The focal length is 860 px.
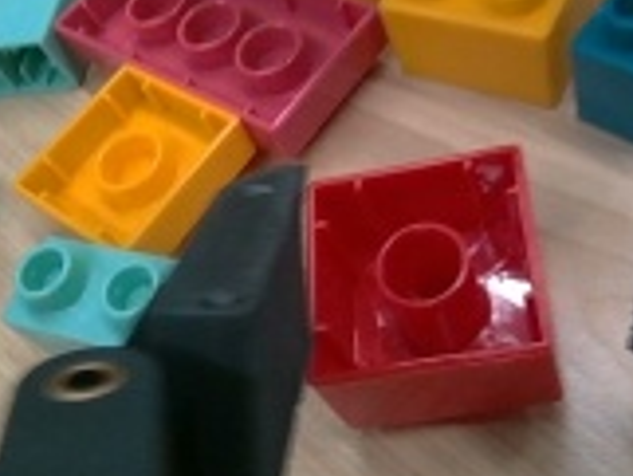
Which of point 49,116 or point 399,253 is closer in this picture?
point 399,253

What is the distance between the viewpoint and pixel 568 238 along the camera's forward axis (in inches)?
5.27

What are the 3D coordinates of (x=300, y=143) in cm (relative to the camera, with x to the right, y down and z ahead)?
(-0.2, -1.7, 15.3)

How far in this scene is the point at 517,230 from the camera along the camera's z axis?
10.6cm

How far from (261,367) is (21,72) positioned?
0.139 m

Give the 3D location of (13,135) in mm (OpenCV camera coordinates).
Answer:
(-63, -22, 187)

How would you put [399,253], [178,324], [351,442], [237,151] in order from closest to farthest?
[178,324]
[399,253]
[351,442]
[237,151]

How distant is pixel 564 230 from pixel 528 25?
0.034 metres

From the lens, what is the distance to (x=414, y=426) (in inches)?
4.99

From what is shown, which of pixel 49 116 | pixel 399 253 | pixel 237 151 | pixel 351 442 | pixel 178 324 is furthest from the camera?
pixel 49 116

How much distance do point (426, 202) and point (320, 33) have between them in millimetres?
61

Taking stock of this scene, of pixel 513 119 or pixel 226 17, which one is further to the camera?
pixel 226 17

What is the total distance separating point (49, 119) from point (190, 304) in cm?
12.7

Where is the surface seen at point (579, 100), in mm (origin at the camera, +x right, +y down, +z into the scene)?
(44, -23, 139)

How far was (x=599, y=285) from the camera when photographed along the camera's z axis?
0.128 meters

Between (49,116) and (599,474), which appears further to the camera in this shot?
(49,116)

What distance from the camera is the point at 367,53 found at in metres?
0.156

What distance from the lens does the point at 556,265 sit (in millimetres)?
132

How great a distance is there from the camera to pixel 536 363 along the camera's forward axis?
9.3 centimetres

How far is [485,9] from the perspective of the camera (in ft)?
0.455

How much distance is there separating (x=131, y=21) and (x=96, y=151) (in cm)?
3.0

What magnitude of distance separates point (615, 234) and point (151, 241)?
2.98 inches

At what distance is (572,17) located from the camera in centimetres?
13.9
